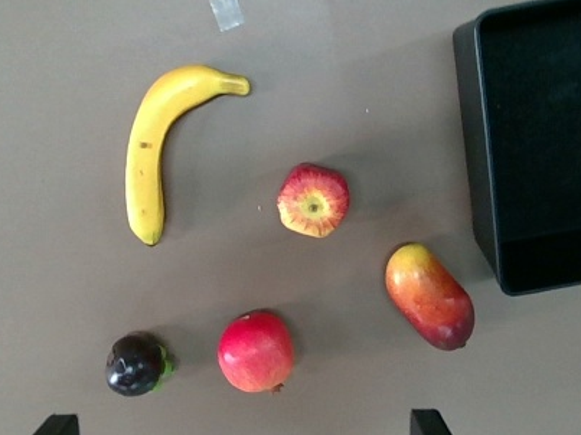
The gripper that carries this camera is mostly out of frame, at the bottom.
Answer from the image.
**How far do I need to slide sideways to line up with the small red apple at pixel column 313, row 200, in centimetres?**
Right: 3.6cm

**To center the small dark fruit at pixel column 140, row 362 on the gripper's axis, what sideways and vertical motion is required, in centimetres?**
Left: 13.7cm; down: 12.5cm

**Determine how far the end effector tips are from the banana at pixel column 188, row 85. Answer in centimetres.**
39.1cm

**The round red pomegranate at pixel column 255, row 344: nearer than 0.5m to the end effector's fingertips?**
Yes

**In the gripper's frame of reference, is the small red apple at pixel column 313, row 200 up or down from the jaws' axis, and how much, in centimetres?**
Up: 4.4cm

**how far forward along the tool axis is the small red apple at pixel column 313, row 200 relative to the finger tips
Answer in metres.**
0.345m

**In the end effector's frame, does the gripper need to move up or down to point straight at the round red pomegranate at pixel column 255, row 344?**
Down

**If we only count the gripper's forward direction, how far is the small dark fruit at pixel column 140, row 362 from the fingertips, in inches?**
15.6in

